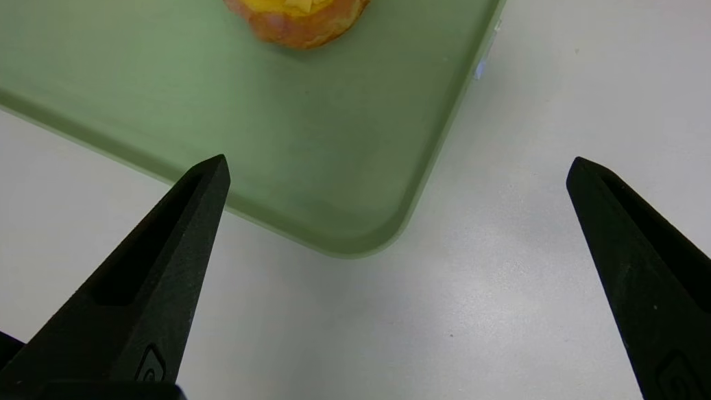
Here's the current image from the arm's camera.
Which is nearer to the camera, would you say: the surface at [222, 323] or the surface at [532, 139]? surface at [532, 139]
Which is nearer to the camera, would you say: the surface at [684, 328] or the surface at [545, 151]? surface at [684, 328]
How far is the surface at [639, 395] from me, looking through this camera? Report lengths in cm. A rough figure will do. 23
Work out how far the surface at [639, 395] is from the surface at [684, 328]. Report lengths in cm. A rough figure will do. 20
